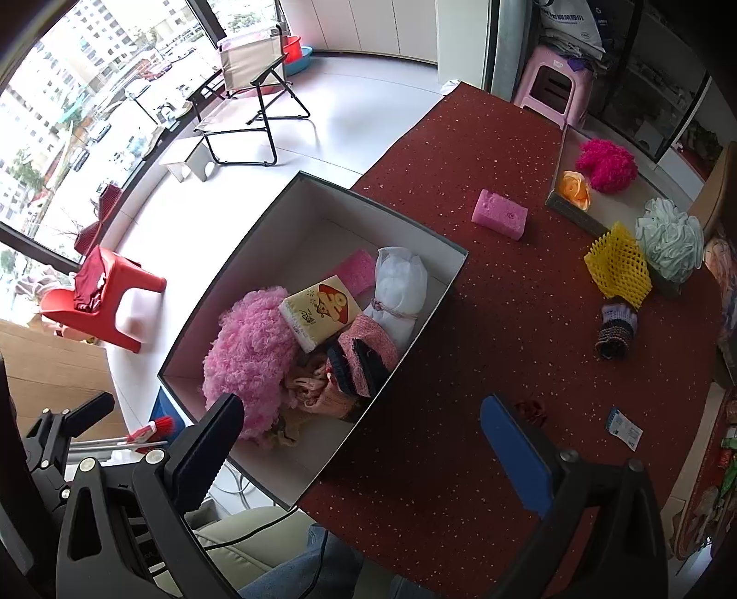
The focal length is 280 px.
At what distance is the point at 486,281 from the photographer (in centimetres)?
31.6

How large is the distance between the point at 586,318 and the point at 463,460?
23.7cm

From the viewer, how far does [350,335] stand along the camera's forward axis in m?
0.254

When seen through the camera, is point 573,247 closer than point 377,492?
No

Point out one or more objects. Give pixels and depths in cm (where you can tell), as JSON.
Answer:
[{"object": "pink sponge", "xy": [356, 272], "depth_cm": 32.2}, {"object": "red table", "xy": [507, 323], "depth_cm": 30.1}, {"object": "tray", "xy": [576, 214], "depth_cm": 29.4}, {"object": "white box", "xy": [322, 203], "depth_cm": 32.8}, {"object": "pale green pouf", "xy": [673, 240]}, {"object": "yellow foam net", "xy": [617, 267]}]

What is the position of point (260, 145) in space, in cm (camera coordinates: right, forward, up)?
(-51.5, 119.8, 86.5)

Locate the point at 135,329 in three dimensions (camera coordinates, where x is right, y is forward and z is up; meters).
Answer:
(-1.137, 1.089, -0.074)

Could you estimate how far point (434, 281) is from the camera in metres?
0.323

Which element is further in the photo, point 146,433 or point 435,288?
point 146,433

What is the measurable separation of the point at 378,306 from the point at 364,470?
186 mm

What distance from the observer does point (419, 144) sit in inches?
14.99

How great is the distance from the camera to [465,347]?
30.4 centimetres

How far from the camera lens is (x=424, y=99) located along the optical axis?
43.91 inches

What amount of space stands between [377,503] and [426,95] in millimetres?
1629

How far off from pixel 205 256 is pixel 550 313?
1.236m

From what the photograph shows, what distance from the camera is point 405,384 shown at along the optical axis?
1.001ft

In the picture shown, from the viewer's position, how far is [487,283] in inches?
12.43

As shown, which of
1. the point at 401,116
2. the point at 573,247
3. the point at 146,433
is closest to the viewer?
the point at 573,247
